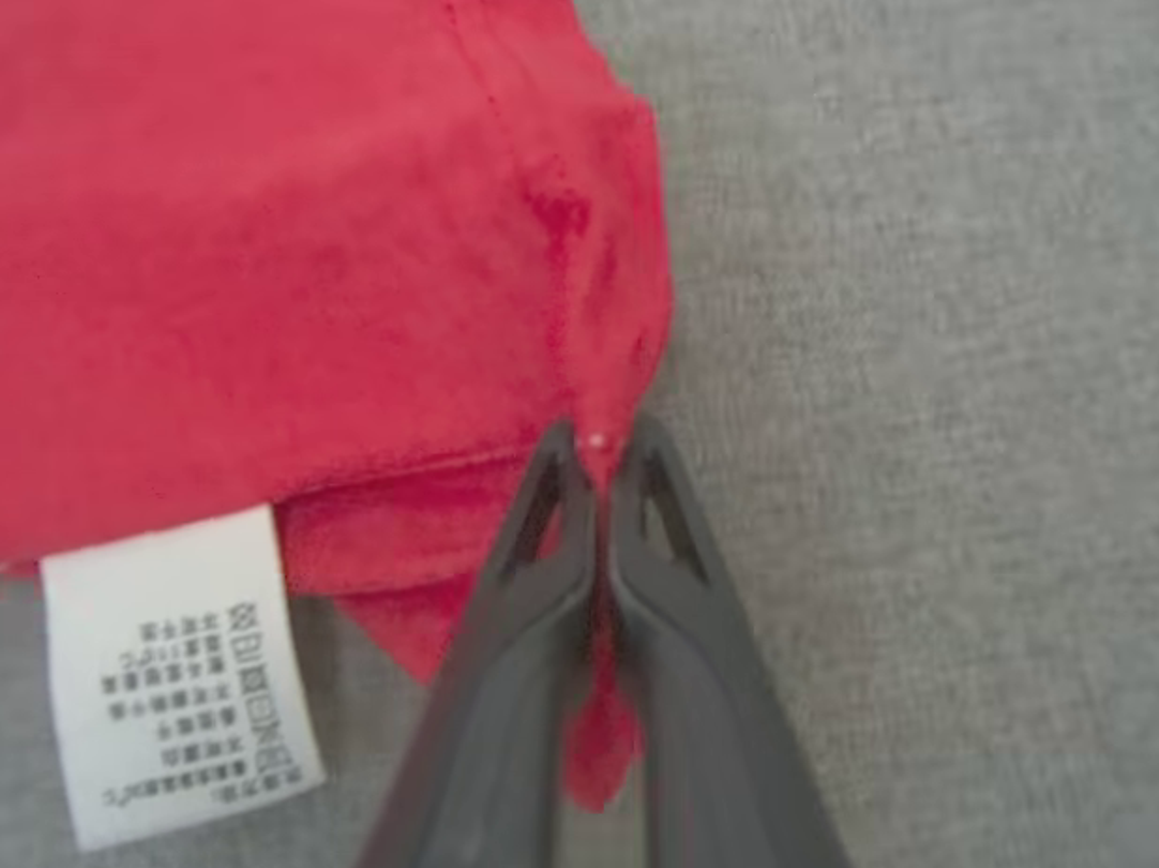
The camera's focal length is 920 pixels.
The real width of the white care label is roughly 3 cm.
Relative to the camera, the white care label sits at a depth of 10 cm.
